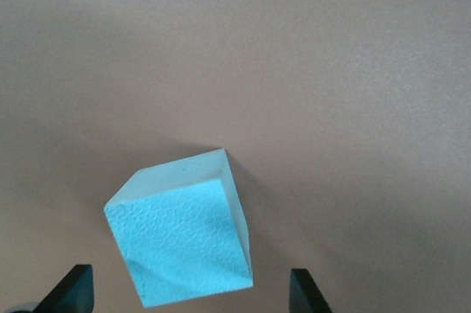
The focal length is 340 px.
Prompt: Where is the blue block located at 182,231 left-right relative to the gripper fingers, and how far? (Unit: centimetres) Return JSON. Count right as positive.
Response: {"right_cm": -0.3}

